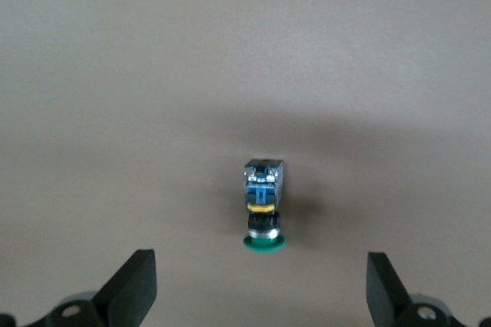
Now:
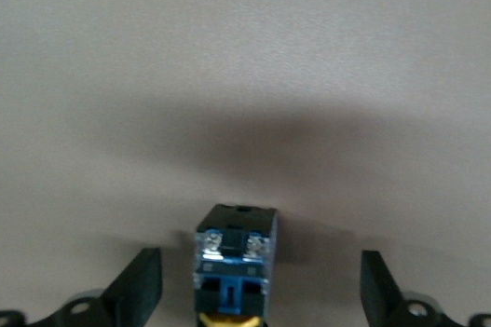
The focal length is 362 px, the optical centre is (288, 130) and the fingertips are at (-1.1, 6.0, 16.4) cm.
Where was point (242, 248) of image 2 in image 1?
[265, 174]
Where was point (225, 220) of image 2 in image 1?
[257, 164]
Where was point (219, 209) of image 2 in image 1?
[253, 160]
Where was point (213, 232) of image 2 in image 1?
[252, 168]
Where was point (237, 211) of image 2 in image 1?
[262, 161]
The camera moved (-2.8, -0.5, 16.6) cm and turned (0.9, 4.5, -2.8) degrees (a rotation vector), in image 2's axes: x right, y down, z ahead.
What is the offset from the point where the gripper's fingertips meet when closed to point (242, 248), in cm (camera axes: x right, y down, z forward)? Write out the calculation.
Same point in image 1: (265, 174)
Lens distortion: small
Without the rotation = (265, 174) rotated by (-0.9, -4.5, 2.8) degrees = (234, 178)
Disparity in y = 178 - 248 = -70 px
Pixels from centre = 178 - 130 = 48 px
Depth = (focal length * move down - pixels from centre * move ahead) / disparity = (362 * (-0.5) - 48 * 16.6) / (-70) = (-181 - 796.8) / (-70) = -977.8 / (-70) = 14.0 cm
Right of the camera = (x - centre x) * depth / focal length = (242 - 288) * 14.0 / 362 = -1.8 cm
Down from the camera = (y - centre y) * depth / focal length = (248 - 130) * 14.0 / 362 = 4.6 cm
From the fingertips = (right, down, depth) - fingertips = (-1.8, 4.6, 14.0) - (-1.1, 6.0, 16.4) = (-0.7, -1.4, -2.4) cm
Between the fingers? maybe
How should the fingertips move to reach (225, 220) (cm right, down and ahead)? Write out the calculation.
Same point in image 1: (257, 164)
Lens distortion: small
Without the rotation = (257, 164) rotated by (-0.9, -4.5, 2.8) degrees = (226, 168)
Disparity in y = 168 - 220 = -52 px
Pixels from centre = 168 - 130 = 38 px
Depth = (focal length * move down - pixels from centre * move ahead) / disparity = (362 * (-0.5) - 38 * 16.6) / (-52) = (-181 - 630.8) / (-52) = -811.8 / (-52) = 15.6 cm
Right of the camera = (x - centre x) * depth / focal length = (225 - 288) * 15.6 / 362 = -2.7 cm
Down from the camera = (y - centre y) * depth / focal length = (220 - 130) * 15.6 / 362 = 3.9 cm
From the fingertips = (right, down, depth) - fingertips = (-2.7, 3.9, 15.6) - (-1.1, 6.0, 16.4) = (-1.6, -2.1, -0.8) cm
Between the fingers? no
